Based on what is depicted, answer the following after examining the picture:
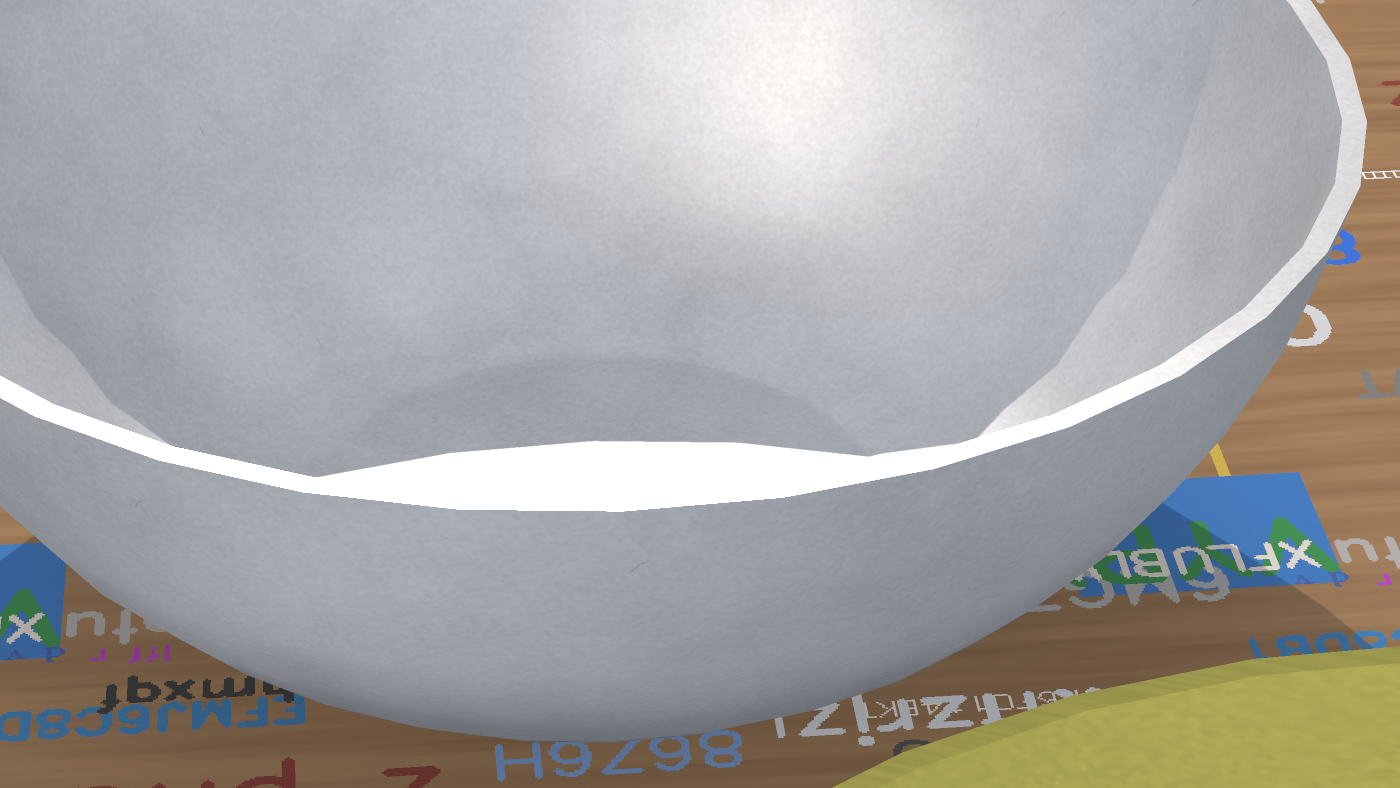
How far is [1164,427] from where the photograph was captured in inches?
16.46

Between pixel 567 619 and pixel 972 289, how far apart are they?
142 millimetres

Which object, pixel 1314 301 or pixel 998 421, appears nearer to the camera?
pixel 998 421

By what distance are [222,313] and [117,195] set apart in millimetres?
22

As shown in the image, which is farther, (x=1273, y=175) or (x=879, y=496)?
(x=1273, y=175)

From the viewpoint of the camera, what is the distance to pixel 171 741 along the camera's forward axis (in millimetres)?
468

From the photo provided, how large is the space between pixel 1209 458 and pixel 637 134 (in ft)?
0.32

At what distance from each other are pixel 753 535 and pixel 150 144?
166mm

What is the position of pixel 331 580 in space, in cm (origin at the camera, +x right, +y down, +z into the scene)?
(-3.9, 2.0, 40.2)

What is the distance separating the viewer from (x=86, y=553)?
426 mm

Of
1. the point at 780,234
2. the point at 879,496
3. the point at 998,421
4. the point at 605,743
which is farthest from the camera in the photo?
the point at 780,234

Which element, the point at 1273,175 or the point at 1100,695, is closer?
the point at 1100,695

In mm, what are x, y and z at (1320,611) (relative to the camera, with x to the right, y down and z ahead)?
(81, 28, 492)

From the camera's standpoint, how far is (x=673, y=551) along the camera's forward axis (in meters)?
0.40

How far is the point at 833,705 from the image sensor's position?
1.557ft

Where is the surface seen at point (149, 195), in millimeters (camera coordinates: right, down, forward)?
(-77, -28, 527)

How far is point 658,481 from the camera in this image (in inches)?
20.11

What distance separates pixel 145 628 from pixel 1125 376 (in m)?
0.13

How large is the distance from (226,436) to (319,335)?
0.03 m

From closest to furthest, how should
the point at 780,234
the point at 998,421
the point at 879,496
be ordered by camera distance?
1. the point at 879,496
2. the point at 998,421
3. the point at 780,234

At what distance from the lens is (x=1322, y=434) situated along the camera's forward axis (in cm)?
52.8

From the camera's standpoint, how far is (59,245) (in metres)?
0.51

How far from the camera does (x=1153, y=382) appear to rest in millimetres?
410
